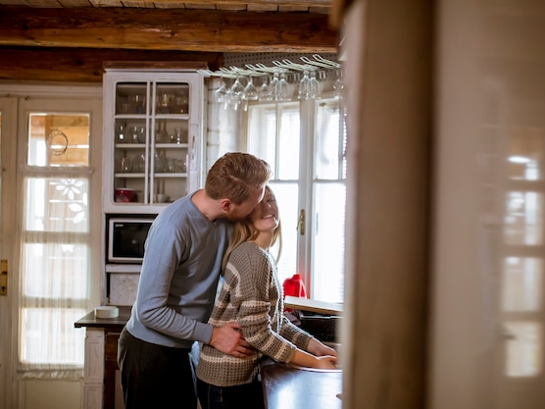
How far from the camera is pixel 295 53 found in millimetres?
3926

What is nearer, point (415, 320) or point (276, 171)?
point (415, 320)

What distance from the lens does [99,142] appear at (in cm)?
442

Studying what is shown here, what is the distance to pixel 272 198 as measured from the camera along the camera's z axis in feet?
7.26

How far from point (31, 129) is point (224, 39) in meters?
1.86

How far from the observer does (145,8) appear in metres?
3.66

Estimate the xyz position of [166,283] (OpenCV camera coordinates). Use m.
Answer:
(-0.39, 0.29, 2.04)

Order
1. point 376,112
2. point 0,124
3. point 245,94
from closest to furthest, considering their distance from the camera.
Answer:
1. point 376,112
2. point 245,94
3. point 0,124

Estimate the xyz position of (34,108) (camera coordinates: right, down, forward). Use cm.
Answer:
(-189, -77, 443)

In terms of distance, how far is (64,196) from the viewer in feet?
14.5

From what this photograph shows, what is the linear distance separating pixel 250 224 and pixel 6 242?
310cm

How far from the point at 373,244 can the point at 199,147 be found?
3687mm

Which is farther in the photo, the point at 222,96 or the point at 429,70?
the point at 222,96

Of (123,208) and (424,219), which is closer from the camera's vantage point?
(424,219)

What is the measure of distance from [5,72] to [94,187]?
3.65 feet

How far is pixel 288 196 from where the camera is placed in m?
4.07

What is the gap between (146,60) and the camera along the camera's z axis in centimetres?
408

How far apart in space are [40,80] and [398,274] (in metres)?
4.63

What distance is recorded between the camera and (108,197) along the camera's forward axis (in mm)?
3941

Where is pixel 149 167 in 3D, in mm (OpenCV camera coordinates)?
(-874, -265, 3948)

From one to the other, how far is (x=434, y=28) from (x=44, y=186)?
4535 mm

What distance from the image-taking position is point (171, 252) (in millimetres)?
2048

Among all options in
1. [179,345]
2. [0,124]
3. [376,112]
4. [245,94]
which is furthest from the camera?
[0,124]
